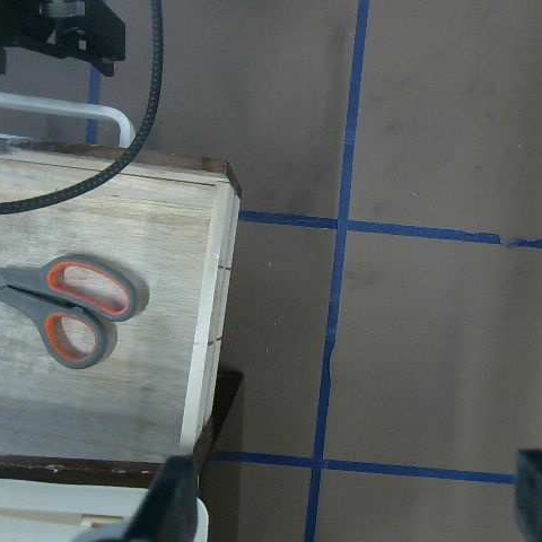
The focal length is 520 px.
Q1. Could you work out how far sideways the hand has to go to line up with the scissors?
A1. Left 21.2 cm.

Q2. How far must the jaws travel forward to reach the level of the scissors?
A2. 22.5 cm.

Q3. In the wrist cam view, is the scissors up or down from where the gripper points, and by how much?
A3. Up 1.9 cm.

